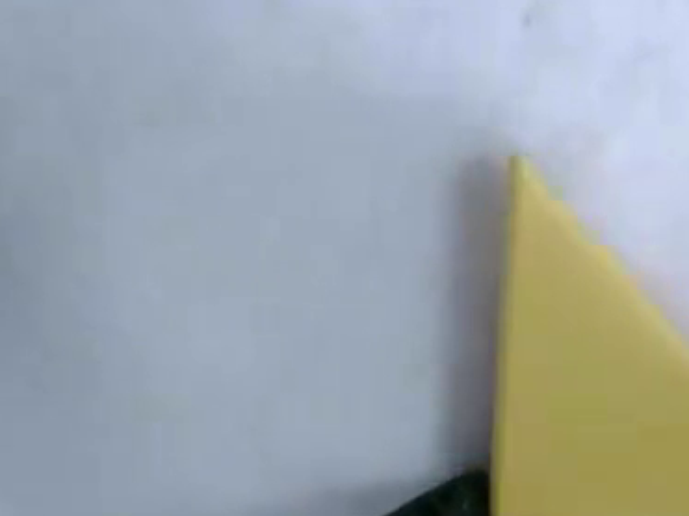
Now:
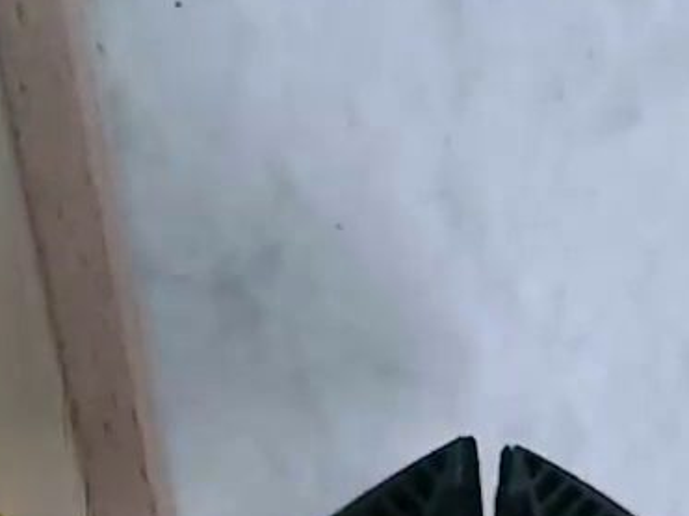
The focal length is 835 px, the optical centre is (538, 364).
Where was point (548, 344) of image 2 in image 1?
out of view
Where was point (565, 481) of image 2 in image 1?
on the gripper
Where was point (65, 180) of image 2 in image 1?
out of view
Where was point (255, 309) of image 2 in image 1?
out of view
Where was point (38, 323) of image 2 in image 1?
out of view
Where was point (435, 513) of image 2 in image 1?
on the gripper
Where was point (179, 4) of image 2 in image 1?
out of view
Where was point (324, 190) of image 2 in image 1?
out of view
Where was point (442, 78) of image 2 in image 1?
out of view
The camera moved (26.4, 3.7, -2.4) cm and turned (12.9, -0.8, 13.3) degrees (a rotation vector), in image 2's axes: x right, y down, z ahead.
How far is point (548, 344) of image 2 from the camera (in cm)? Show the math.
In image 1: out of view, so can't triangulate
Estimated depth: about 14.4 cm
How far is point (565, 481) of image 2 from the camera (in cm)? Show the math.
In image 1: it moves with the camera, so can't triangulate
Estimated depth: about 12.0 cm
